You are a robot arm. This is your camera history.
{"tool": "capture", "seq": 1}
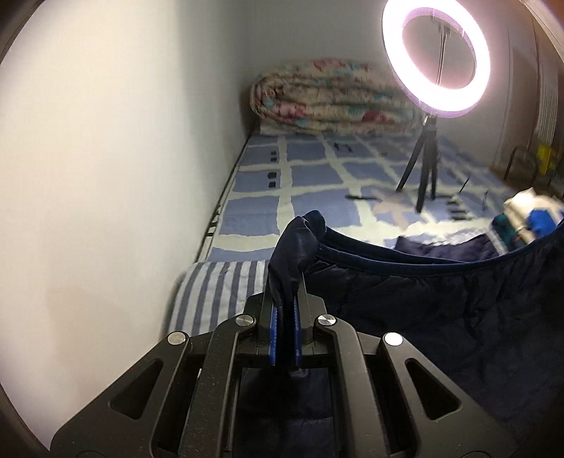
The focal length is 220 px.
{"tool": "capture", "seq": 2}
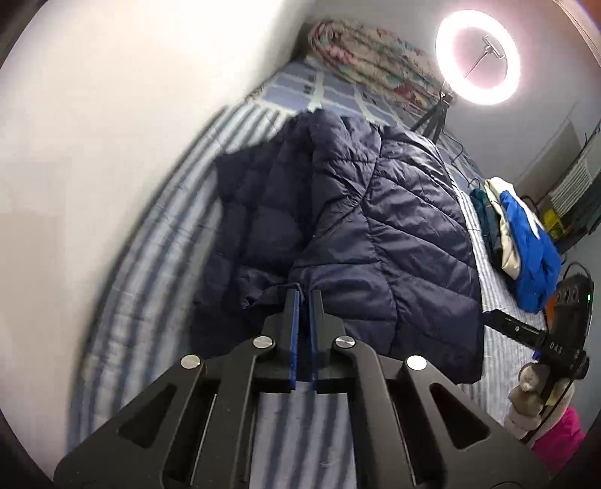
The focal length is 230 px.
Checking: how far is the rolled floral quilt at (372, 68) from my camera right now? 77.1 centimetres.
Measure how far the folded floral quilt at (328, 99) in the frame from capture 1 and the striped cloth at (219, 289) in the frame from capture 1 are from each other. 76.8 centimetres.
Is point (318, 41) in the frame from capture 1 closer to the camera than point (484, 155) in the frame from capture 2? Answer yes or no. Yes.
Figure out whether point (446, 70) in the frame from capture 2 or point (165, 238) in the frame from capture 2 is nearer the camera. Point (165, 238) in the frame from capture 2.
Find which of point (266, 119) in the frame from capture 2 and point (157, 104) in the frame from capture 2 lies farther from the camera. Point (266, 119) in the frame from capture 2.
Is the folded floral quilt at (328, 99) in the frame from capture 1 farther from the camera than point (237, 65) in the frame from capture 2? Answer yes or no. Yes.
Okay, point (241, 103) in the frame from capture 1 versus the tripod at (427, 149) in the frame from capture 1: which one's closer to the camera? The tripod at (427, 149) in the frame from capture 1.
